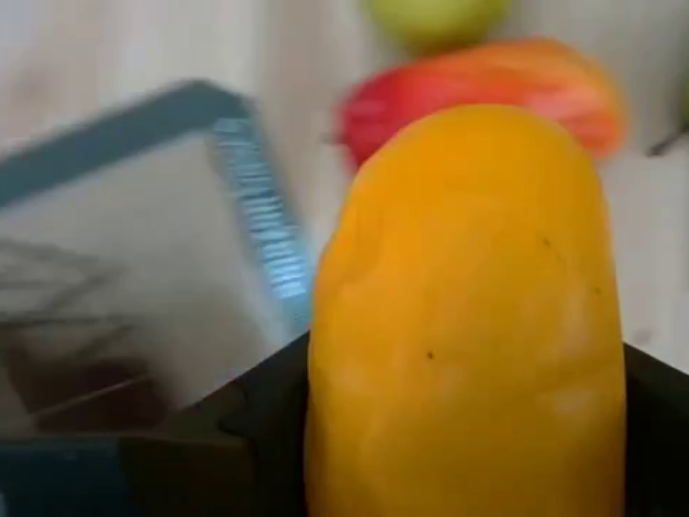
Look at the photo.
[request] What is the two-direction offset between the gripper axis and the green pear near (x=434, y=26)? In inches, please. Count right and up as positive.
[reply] 0.1, 3.2
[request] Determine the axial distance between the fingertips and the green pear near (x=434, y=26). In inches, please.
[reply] 4.2
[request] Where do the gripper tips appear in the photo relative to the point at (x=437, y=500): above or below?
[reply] above
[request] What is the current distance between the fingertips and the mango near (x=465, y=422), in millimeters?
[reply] 46
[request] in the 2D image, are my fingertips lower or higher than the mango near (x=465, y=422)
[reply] higher
